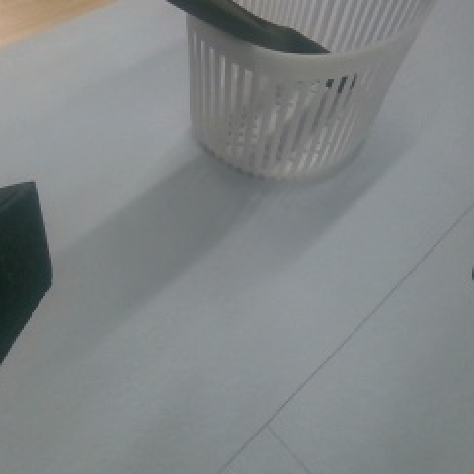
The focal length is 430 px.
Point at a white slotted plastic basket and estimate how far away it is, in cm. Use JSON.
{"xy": [285, 105], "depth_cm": 19.9}
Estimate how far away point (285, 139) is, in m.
0.22
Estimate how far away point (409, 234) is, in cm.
25.0
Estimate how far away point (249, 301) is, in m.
0.22
